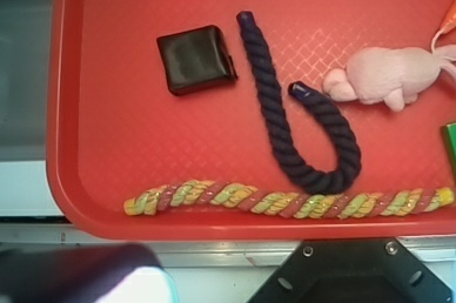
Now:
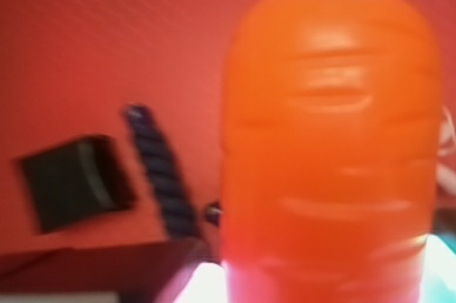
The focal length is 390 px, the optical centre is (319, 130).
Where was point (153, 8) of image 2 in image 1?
out of view
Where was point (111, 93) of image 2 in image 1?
[228, 2]
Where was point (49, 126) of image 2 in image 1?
[180, 20]
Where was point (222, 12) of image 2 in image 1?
out of view
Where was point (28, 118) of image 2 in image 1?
[164, 13]
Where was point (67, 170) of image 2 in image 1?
[197, 47]
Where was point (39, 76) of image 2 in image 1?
out of view
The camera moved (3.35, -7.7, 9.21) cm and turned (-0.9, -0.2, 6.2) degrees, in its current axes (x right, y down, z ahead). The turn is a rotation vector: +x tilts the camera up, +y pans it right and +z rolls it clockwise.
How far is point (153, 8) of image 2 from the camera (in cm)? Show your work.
Same point in image 1: out of view, so can't triangulate
Depth by eye ≈ 21.6 cm
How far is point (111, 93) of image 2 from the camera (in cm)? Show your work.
Same point in image 1: (228, 2)
Lens distortion: too large to triangulate
Depth by eye ≈ 21.2 cm
